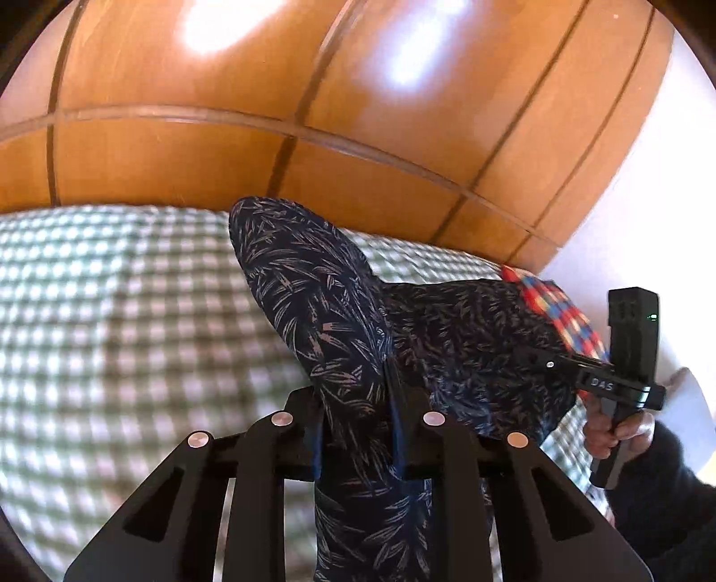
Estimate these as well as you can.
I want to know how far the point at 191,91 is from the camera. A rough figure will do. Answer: 251 millimetres
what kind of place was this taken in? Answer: a bedroom, at a bed
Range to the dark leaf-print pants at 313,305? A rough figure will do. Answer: 114 millimetres
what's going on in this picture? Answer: a black gripper is holding up a dark leaf-print piece of clothing over a checked bed, while a hand on the right holds another black gripper device by the fabric.
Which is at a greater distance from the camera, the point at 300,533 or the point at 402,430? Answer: the point at 300,533
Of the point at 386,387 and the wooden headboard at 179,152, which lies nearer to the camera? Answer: the point at 386,387
